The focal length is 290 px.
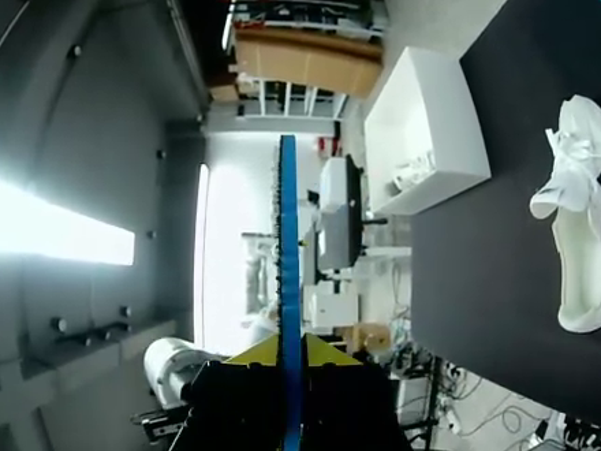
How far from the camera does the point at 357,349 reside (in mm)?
2926

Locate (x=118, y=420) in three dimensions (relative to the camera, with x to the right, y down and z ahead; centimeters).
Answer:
(-253.8, 270.9, 274.9)

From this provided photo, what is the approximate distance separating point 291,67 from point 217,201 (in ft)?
8.891

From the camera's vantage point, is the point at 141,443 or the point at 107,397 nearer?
the point at 107,397

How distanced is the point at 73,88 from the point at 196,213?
10.216 ft

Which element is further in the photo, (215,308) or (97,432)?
(215,308)

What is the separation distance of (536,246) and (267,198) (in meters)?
4.842

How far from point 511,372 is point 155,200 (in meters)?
5.221

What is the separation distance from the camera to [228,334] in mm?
4722

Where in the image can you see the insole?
[288, 265]

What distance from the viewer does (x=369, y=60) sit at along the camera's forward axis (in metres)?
3.064

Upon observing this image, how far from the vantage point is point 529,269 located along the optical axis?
369mm

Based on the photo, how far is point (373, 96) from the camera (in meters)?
3.471

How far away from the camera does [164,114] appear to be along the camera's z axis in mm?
4678

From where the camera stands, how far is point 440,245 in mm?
680

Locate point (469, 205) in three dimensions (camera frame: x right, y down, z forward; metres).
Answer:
(0.369, -0.045, 0.556)

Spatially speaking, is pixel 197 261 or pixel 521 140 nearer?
pixel 521 140

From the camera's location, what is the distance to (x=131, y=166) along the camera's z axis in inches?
148.39
